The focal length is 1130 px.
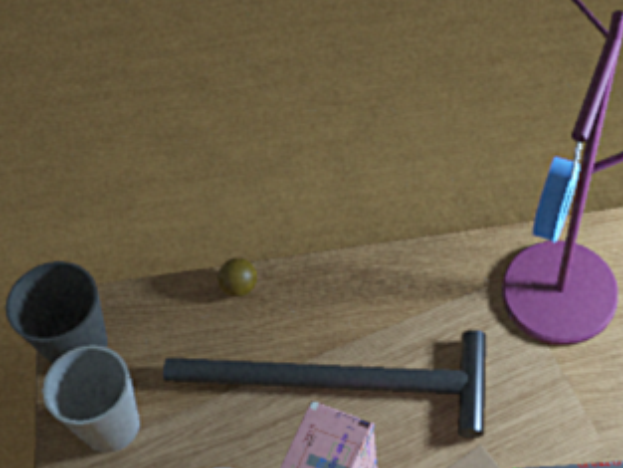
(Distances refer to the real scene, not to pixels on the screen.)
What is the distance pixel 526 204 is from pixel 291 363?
1.126 metres

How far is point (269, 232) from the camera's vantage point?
2.212m

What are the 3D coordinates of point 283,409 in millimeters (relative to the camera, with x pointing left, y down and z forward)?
(28, 180, 1177)

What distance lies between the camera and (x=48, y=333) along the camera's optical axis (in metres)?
1.235

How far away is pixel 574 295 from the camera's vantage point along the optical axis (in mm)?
1201

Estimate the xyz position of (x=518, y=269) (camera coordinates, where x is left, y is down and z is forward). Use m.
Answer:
(-0.227, 0.040, 1.224)

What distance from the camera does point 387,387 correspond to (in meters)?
1.160

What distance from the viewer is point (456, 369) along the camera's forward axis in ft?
3.883

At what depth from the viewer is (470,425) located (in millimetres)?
1122

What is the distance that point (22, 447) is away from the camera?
202.1cm

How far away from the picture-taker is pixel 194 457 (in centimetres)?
115.9
